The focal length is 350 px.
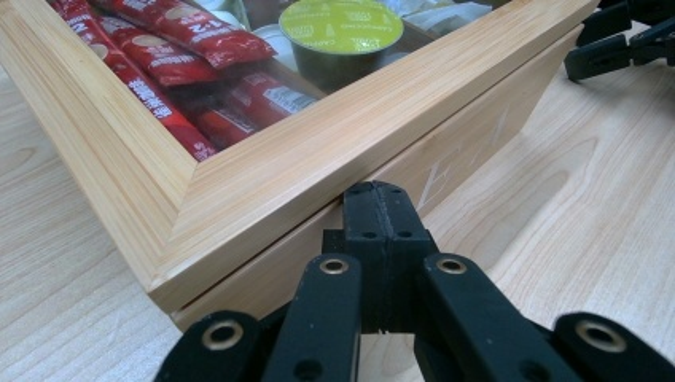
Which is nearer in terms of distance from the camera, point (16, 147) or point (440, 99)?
point (440, 99)

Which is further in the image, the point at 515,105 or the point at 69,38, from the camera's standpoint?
the point at 515,105

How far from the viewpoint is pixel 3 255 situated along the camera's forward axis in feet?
0.527

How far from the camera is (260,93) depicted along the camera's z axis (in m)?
0.132

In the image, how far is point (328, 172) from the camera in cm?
7.7

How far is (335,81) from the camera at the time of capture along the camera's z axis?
13.7 cm

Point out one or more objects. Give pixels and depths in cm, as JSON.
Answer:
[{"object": "green-topped capsule", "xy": [341, 26], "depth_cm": 14.3}]

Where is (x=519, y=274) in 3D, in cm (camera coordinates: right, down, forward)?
(9.0, 4.1, 17.0)

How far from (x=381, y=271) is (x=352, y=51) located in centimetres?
9.3

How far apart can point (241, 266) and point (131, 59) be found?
108 mm

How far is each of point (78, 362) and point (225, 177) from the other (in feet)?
0.374

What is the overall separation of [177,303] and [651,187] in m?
0.270

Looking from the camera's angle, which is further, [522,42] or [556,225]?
[556,225]

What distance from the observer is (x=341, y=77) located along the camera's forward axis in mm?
137

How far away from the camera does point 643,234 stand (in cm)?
18.9

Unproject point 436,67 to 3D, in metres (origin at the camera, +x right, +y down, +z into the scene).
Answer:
(0.032, -0.039, 0.110)

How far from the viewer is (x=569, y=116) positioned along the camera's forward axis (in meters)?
0.252

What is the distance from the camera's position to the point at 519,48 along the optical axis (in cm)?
12.3
